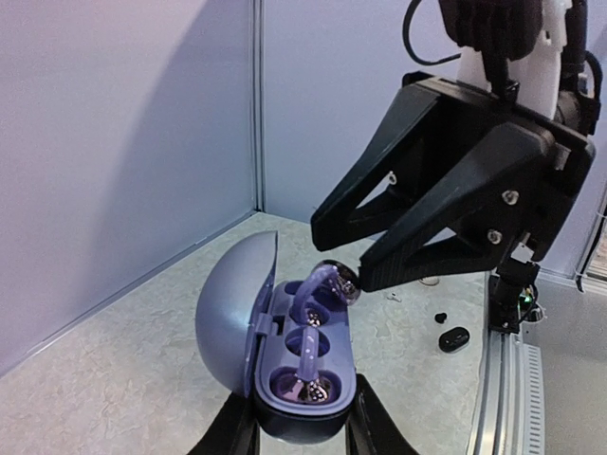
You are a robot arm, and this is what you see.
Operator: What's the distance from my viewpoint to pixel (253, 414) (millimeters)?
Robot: 78 millimeters
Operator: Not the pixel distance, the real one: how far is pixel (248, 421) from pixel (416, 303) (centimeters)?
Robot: 62.0 centimeters
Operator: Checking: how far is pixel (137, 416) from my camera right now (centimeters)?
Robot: 37.3 centimeters
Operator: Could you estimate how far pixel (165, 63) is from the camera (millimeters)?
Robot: 630 millimeters
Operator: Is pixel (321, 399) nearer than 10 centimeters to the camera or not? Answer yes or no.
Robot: Yes
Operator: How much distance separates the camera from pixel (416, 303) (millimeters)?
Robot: 629 millimeters
